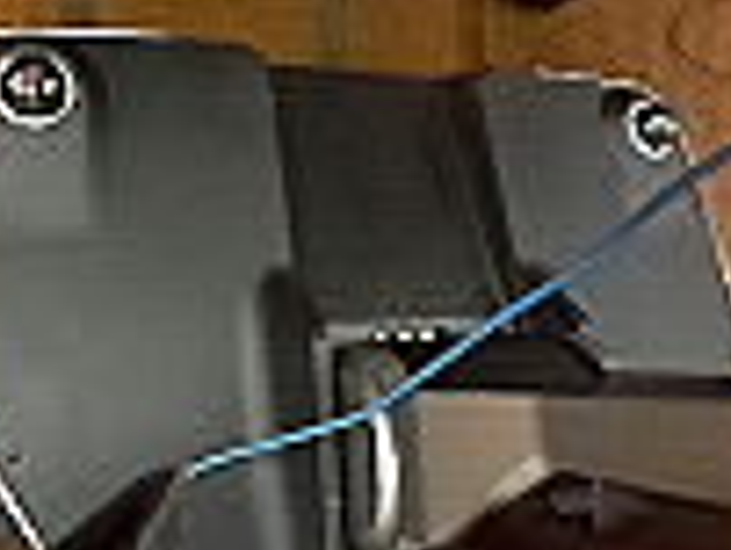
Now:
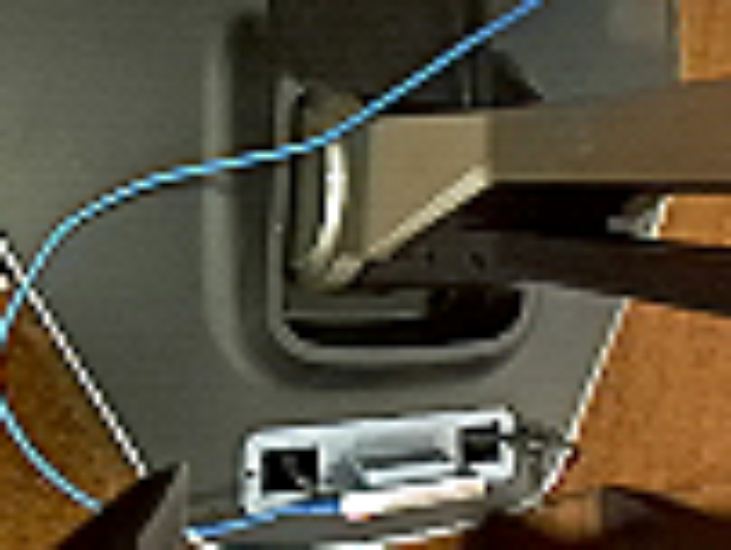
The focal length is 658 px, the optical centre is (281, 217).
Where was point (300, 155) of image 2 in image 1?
[345, 430]
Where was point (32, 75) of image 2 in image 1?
[68, 369]
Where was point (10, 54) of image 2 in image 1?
[46, 351]
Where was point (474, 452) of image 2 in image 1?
out of view
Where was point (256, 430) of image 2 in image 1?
out of view
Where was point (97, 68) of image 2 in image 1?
[132, 350]
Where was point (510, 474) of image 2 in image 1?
out of view
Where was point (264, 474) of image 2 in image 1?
out of view
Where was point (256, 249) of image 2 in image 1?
[315, 523]
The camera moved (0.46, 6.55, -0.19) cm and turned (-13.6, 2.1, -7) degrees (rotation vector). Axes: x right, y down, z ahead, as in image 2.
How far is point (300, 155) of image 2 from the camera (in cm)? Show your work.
Same point in image 1: (345, 430)
Lens distortion: small
Without the rotation = (345, 430) rotated by (13.6, -2.1, 7) degrees = (302, 271)
Parallax in y = 271 - 155 = 116 px
Pixels from centre = 271 - 217 = 54 px
Depth = (focal length * move down - pixels from centre * move ahead) / parallax = (658 * 6.55 - 54 * (-0.19)) / 116 = (4309.9 - (-10.26)) / 116 = 4320.16 / 116 = 37.2 cm
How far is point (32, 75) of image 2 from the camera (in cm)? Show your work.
Same point in image 1: (68, 369)
Lens distortion: small
Without the rotation = (68, 369) rotated by (13.6, -2.1, 7) degrees = (38, 183)
Parallax in y = 183 - 75 = 108 px
Pixels from centre = 183 - 217 = -34 px
Depth = (focal length * move down - pixels from centre * move ahead) / parallax = (658 * 6.55 - (-34) * (-0.19)) / 108 = (4309.9 - 6.46) / 108 = 4303.44 / 108 = 39.8 cm
